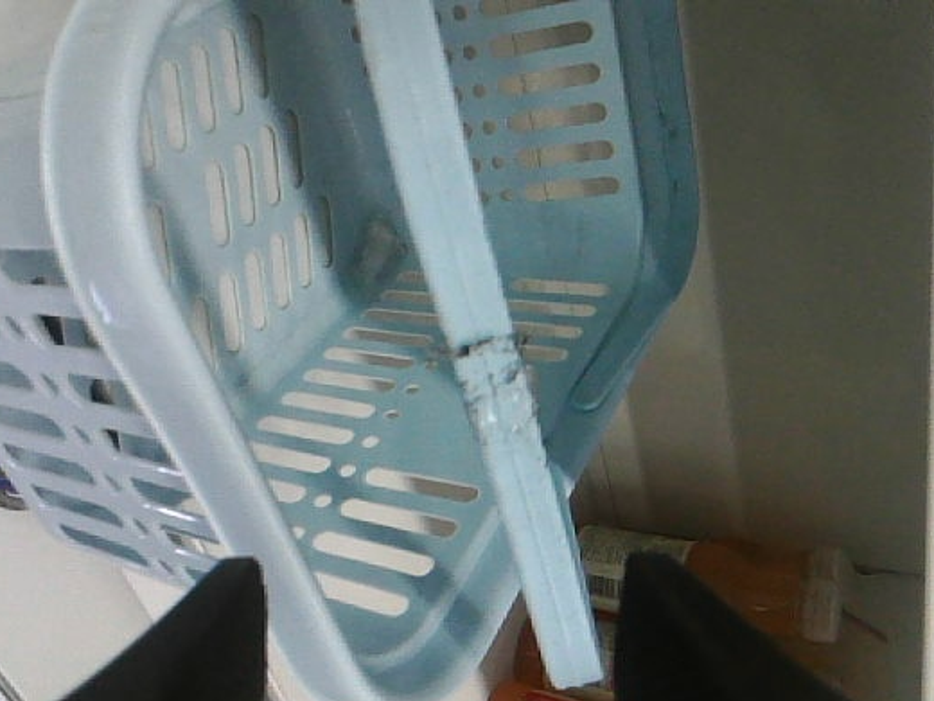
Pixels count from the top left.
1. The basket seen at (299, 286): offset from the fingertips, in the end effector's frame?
6.3 cm left, 3.0 cm down, 29.3 cm forward.
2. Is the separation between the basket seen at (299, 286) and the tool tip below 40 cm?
Yes.
